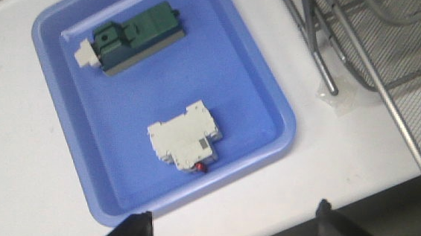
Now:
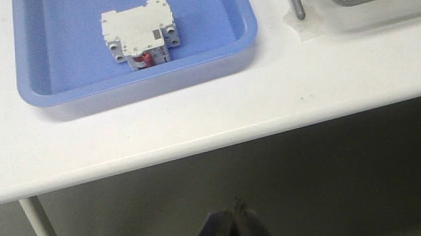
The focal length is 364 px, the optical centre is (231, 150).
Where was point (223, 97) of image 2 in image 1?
[273, 187]
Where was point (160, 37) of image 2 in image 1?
[207, 146]
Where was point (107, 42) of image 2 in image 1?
[159, 157]
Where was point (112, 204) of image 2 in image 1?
hidden
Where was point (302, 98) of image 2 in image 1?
[348, 179]
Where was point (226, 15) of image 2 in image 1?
[260, 98]
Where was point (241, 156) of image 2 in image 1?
hidden
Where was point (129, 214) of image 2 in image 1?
hidden
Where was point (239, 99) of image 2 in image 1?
[288, 187]
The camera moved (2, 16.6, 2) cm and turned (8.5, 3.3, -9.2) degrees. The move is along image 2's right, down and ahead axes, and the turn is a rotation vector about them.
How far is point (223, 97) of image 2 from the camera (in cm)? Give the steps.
In image 1: (273, 187)
Lens distortion: small
Without the rotation = (273, 187) rotated by (-8.5, -3.3, 9.2) degrees = (242, 247)
Disparity in y = 247 - 97 = 150 px
Pixels from centre = 247 - 150 = 97 px
Depth = (focal length * move down - pixels from centre * move ahead) / disparity = (364 * 16.6 - 97 * 2) / 150 = (6042.4 - 194) / 150 = 5848.4 / 150 = 39.0 cm
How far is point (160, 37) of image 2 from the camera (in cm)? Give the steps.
In image 1: (207, 146)
Lens distortion: small
Without the rotation = (207, 146) rotated by (-8.5, -3.3, 9.2) degrees = (182, 195)
Disparity in y = 195 - 37 = 158 px
Pixels from centre = 195 - 150 = 45 px
Depth = (focal length * move down - pixels from centre * move ahead) / disparity = (364 * 16.6 - 45 * 2) / 158 = (6042.4 - 90) / 158 = 5952.4 / 158 = 37.7 cm
